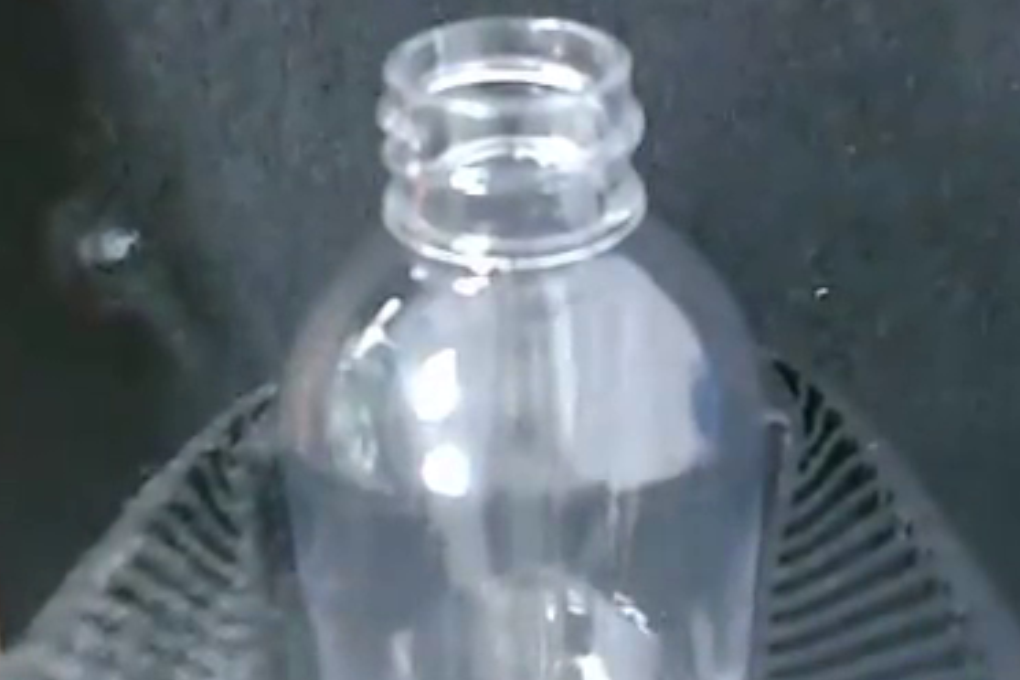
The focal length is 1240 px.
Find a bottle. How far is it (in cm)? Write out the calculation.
Pixel: (527, 426)
Edges: (289, 468), (766, 468)
Span in the image = 766 - 289 = 477 px
Actual span ≈ 4.4 cm
Distance from the camera = focal length · actual span / span in the image = 1240 · 4.4 / 477 = 11.4 cm
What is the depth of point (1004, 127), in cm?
17.9
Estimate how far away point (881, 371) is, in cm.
17.6
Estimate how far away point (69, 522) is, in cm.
17.9
